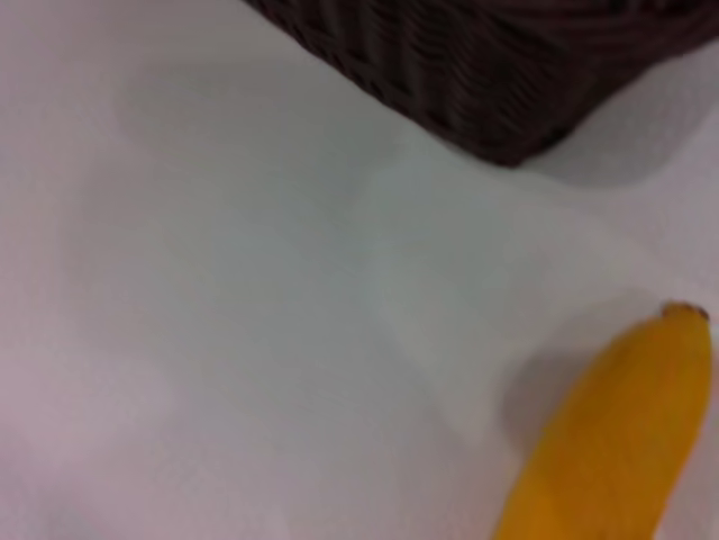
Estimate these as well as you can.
how far away is pixel column 293, row 415 from the camera in this shot
0.252 meters

distance camera the basket at column 484, row 68
0.201 meters

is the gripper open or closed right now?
i can't tell, because no part of the gripper is visible in this photo.

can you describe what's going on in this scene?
a dark woven basket pokes in from the top, and a yellow banana comes in at the bottom right. both are cut off by the edge of the photo, and they sit on a plain pale surface with soft shadows. most of the surface between them is empty.

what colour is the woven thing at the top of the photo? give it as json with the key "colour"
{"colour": "dark brown"}

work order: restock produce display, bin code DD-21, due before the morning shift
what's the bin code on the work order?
the bin code is DD-21.

